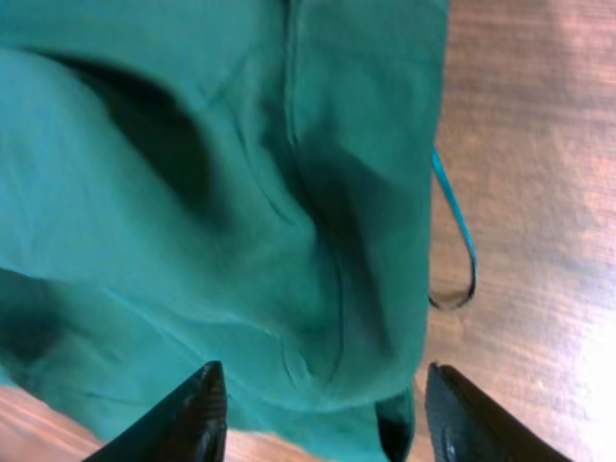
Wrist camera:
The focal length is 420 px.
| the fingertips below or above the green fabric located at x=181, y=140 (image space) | below |
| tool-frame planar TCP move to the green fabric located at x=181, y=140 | 70 mm left, then 30 mm up |
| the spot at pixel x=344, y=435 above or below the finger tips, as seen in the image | below |
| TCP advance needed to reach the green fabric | 115 mm |
